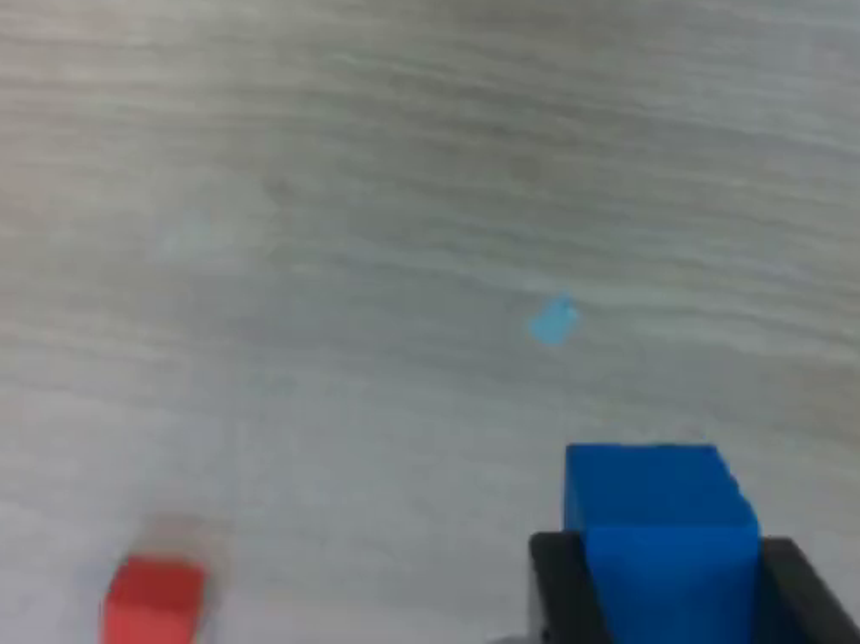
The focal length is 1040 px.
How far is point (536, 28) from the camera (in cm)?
27.3
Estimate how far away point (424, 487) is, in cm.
32.3
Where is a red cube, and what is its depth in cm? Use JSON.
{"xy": [154, 597], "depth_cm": 31.6}
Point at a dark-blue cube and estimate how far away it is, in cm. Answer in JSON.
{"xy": [655, 588], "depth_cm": 14.3}
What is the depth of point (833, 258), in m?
0.30
